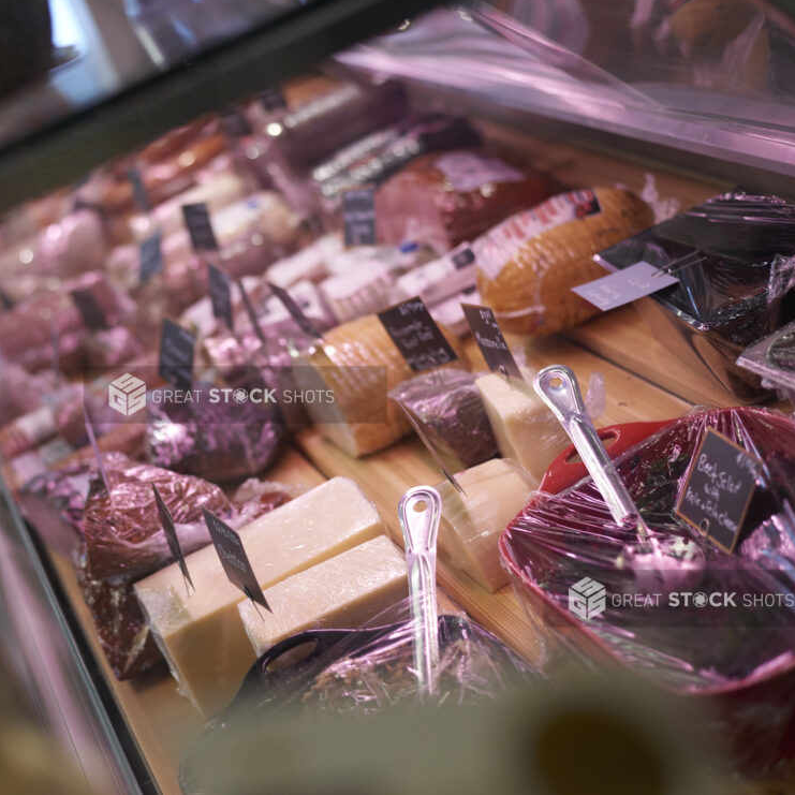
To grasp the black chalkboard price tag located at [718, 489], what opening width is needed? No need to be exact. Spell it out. Five centimetres
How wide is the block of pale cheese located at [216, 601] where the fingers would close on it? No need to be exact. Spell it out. Ten centimetres
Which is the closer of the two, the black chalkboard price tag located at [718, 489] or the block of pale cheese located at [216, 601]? The black chalkboard price tag
